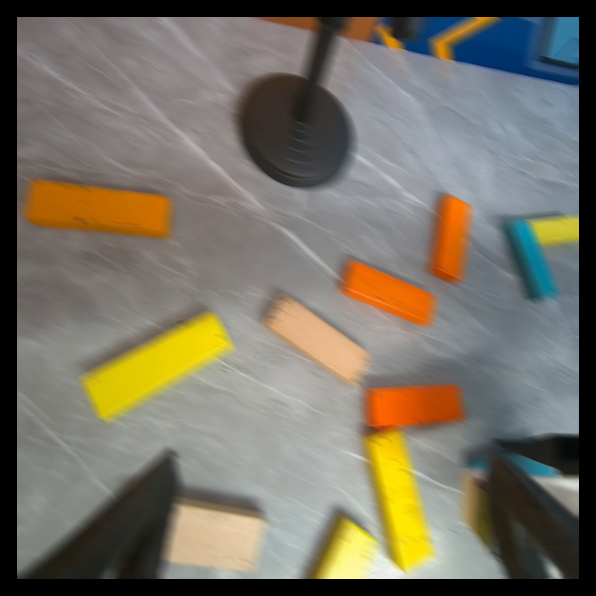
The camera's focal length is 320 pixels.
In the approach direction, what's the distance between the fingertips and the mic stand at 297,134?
around 0.266 meters
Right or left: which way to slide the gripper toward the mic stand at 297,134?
left
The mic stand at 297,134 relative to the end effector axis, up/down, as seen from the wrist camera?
up 0.079 meters
